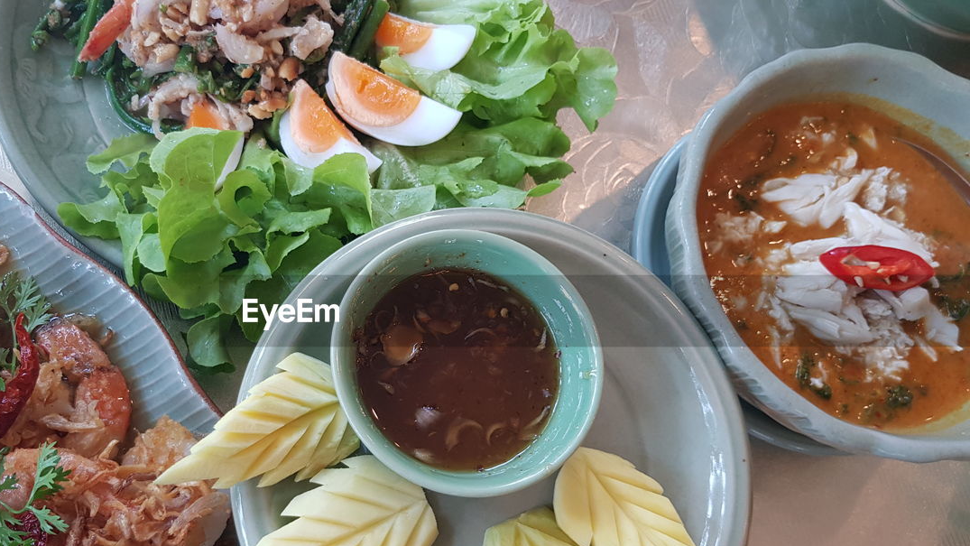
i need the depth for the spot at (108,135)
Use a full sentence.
From where the picture was taken, the spot at (108,135) is about 35.7 cm away.

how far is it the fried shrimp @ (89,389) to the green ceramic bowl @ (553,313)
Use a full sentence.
Going straight from the fried shrimp @ (89,389) to the green ceramic bowl @ (553,313) covers 18.5 cm.

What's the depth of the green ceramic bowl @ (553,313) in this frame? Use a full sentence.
The green ceramic bowl @ (553,313) has a depth from the camera of 25.7 cm.

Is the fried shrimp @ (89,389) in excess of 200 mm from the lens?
Yes

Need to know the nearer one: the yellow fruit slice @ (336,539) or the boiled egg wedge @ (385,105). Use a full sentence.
For the yellow fruit slice @ (336,539) versus the boiled egg wedge @ (385,105), closer to the camera is the yellow fruit slice.

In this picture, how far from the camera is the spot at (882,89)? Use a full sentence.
The depth of the spot at (882,89) is 31.2 cm.

